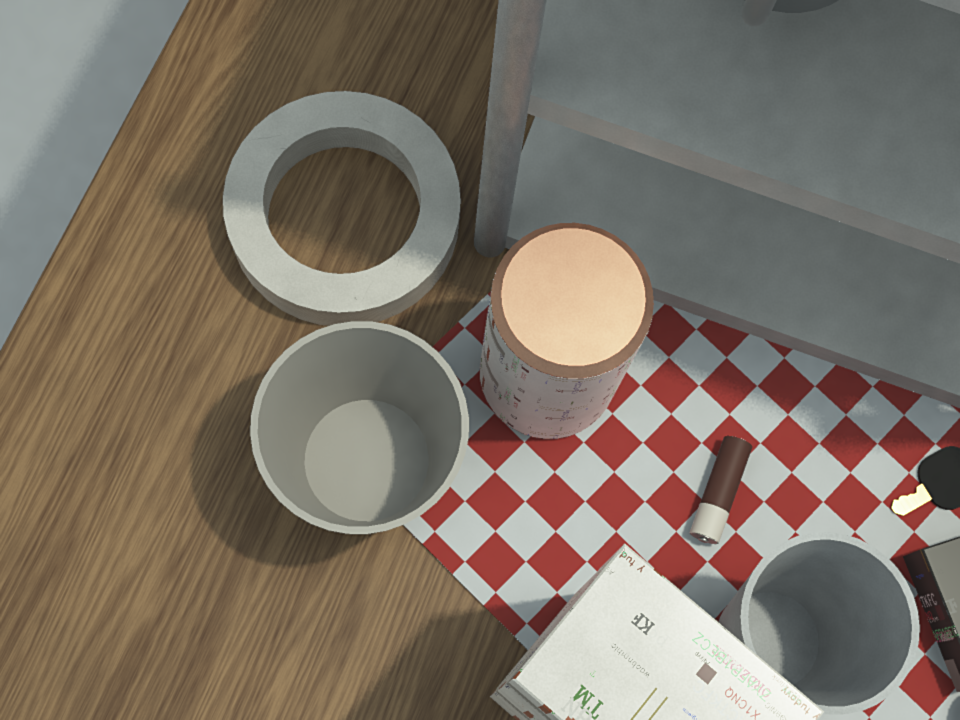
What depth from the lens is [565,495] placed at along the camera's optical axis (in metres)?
0.667

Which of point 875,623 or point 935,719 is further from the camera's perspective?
point 935,719

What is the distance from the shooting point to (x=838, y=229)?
0.691 metres

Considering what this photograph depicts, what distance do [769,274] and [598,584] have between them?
0.248 meters

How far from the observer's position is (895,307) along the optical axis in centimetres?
68.1

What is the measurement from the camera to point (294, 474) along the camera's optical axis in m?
0.636

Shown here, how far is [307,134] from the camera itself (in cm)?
68.7

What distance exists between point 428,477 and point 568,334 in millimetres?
127

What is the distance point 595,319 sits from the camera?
1.845ft

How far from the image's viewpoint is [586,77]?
21.19 inches

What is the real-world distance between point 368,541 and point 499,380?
4.19 inches

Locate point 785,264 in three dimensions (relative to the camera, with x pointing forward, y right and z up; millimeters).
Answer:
(685, 149, 46)

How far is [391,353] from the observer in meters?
0.622

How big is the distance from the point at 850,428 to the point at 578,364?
0.190 m

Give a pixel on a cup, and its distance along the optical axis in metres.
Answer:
(829, 620), 0.635 metres

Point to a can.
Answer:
[562, 328]

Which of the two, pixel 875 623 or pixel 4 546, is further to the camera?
pixel 4 546

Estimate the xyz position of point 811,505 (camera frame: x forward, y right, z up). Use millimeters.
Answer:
(670, 158, -69)
